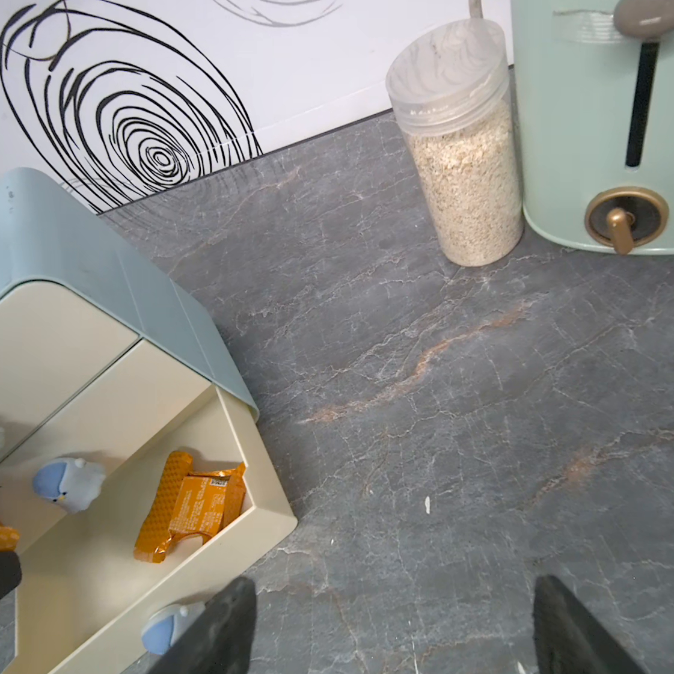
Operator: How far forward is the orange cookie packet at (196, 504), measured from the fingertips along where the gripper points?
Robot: 0.133 meters.
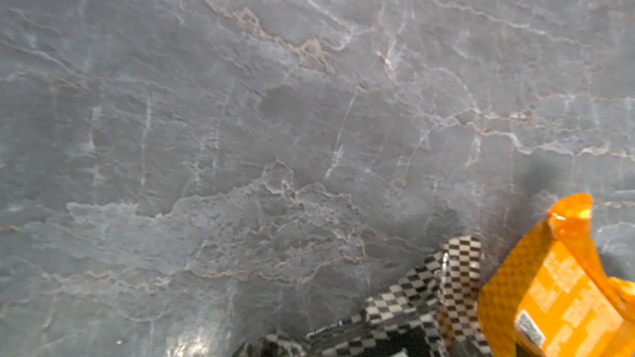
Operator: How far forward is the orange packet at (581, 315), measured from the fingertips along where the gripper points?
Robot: 0.011 meters.
